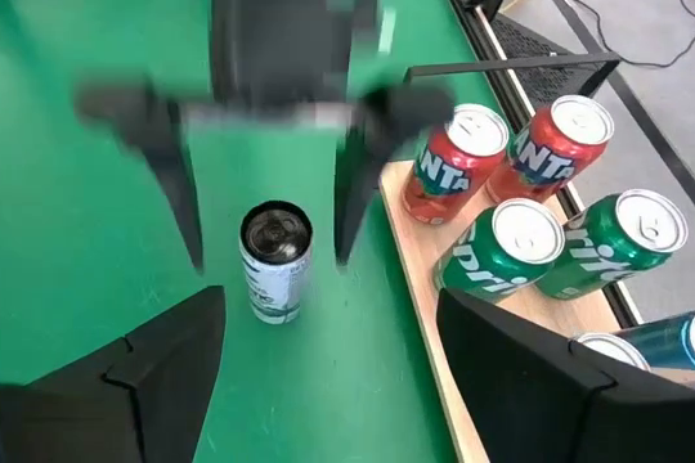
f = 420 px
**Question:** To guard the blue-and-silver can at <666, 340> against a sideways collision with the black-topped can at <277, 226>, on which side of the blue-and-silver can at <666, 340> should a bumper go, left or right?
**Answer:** left

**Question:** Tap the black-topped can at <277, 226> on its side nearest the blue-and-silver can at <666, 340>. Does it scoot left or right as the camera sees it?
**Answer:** left

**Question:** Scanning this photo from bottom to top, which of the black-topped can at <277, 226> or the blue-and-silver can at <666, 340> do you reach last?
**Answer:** the black-topped can

